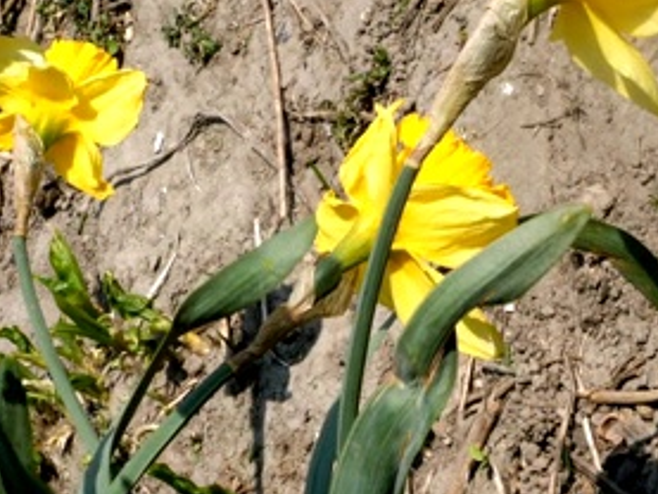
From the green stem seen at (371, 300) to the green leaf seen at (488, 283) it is 0.027 meters.
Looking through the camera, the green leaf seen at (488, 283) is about 0.542 meters away.
